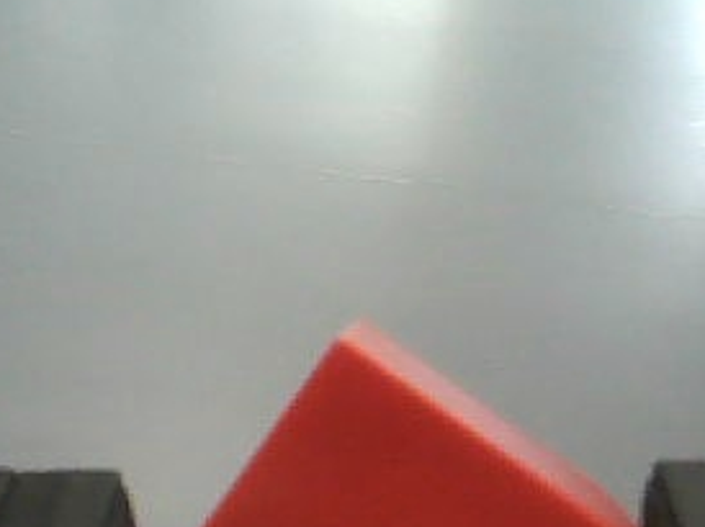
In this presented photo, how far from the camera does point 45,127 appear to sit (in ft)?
7.126

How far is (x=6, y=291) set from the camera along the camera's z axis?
180.0cm

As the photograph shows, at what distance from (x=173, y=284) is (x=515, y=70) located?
897 millimetres

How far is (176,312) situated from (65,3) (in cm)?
104.8

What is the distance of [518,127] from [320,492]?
215.7 cm

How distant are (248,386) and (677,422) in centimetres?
55.1

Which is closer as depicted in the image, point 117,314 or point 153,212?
point 117,314

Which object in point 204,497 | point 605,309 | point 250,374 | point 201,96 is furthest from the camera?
point 201,96

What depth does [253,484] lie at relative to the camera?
0.109m

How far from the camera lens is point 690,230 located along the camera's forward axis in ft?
6.467

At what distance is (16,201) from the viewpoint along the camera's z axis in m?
1.983

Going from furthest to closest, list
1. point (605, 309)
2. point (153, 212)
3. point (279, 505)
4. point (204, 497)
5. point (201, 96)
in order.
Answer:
point (201, 96) → point (153, 212) → point (605, 309) → point (204, 497) → point (279, 505)

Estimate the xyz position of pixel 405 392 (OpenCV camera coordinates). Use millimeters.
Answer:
(4, 10, 104)

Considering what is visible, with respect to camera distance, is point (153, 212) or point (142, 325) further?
point (153, 212)

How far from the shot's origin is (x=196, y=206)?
78.22 inches

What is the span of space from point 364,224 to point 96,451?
0.594m

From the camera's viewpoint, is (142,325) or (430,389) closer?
(430,389)

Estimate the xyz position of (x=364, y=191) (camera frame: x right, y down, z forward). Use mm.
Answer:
(19, -117, 2043)

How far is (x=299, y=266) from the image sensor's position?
1872mm

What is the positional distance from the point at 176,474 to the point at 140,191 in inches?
24.67

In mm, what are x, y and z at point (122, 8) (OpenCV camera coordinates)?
(-465, -516, 2557)

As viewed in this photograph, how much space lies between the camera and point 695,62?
8.029ft

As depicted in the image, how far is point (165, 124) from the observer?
2.195 meters
